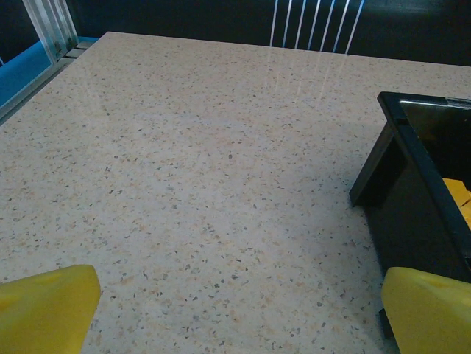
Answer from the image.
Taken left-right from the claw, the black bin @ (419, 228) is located 9.0 cm to the right.
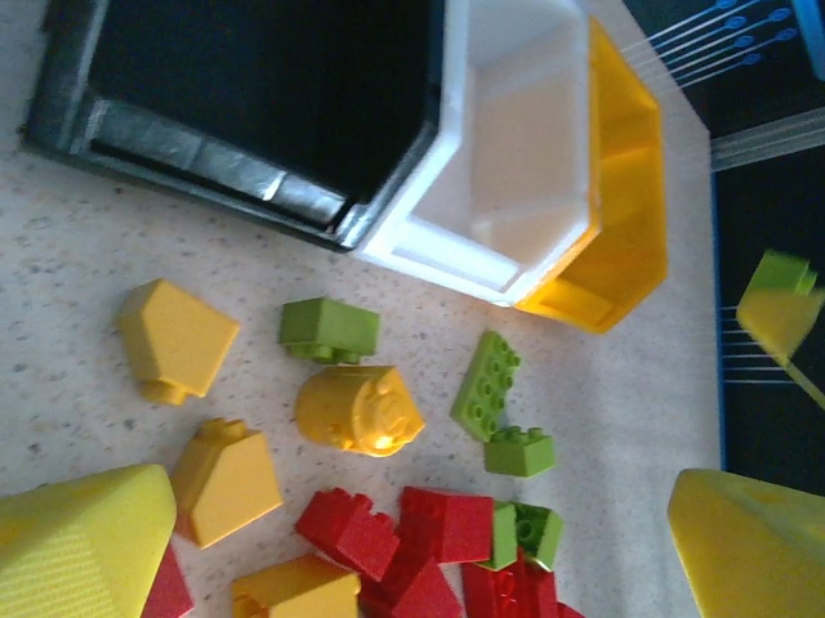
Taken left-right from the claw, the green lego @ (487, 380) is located 4.2 cm to the right.
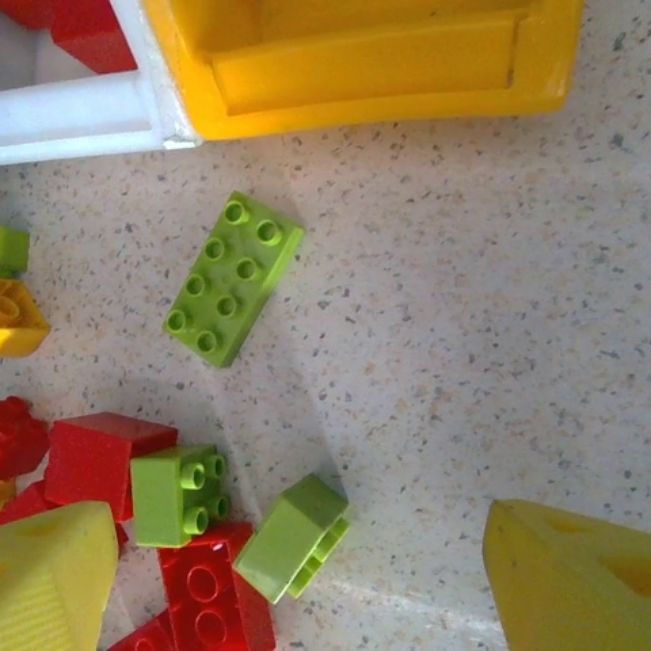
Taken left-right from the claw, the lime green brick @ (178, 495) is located 4.2 cm to the left.
